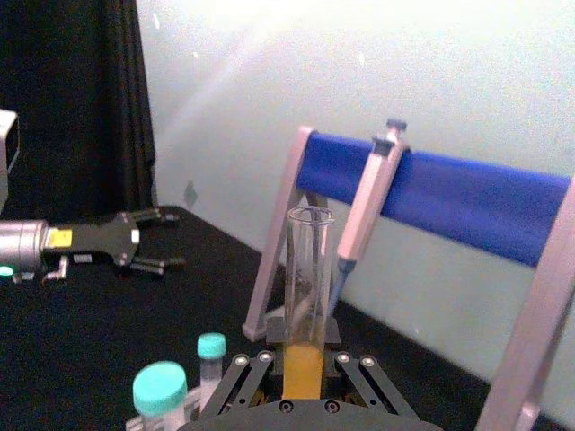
Q1. What's the depth of the point at <312, 145> in this frame (cm)?
A1. 41.4

Q2. Depth-wise, the point at <134, 305> or the black curtain @ <73, 90>: which comes first?
A2. point at <134, 305>

Q3. Guess how far the point at <508, 61> is from the lens. (in cm)
A3. 34.8

Q4. I want to know how far the point at <207, 330> is from the camera. (in cm)
A4. 47.6

Q5. Check if the point at <203, 278> is closer to camera than the point at <53, 57>. Write 1 for yes and 0 for no.
A5. 1

Q6. The point at <134, 305> and the black curtain @ <73, 90>: distance (cm)?
A6. 65.6

Q7. Is the gap between the camera and the point at <154, 35> smaller than 39 centimetres? Write 1 for yes and 0 for no.
A7. 0

